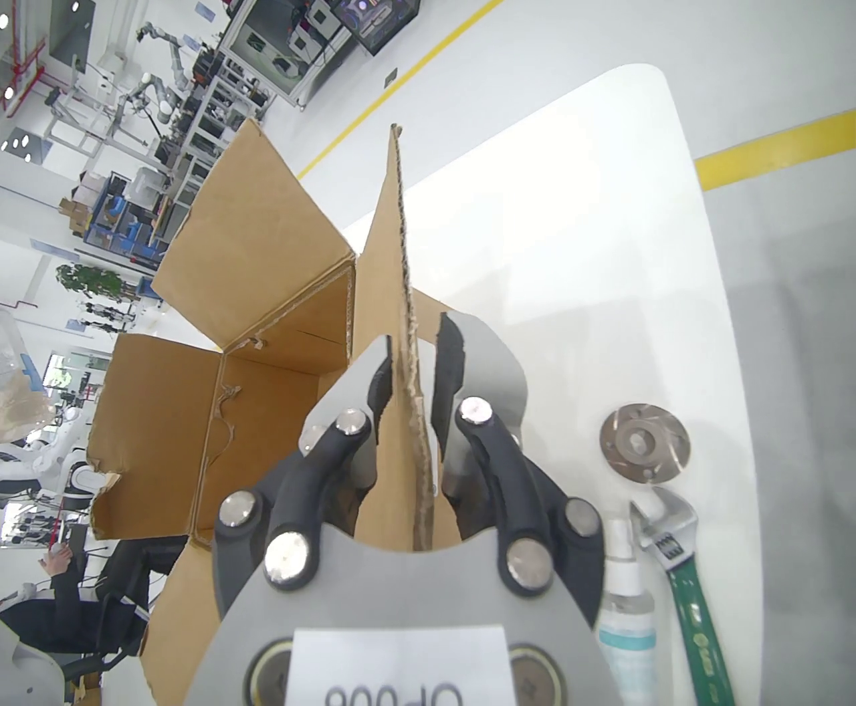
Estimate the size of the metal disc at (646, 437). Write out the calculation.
Physical size: about 5.6 cm
Endpoints: (632, 481), (657, 406)
Apparent size = sqrt((657 - 632)^2 + (481 - 406)^2) = 79 px
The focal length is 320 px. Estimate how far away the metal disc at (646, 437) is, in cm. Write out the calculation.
Depth = focal length * physical size / apparent size = 320 * 5.6 / 79 = 22.7 cm
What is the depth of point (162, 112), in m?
3.751
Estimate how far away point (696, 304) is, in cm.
21.9
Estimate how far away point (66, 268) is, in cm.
450.2
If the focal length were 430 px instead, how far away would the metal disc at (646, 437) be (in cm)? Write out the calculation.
Depth = focal length * physical size / apparent size = 430 * 5.6 / 79 = 30.5 cm
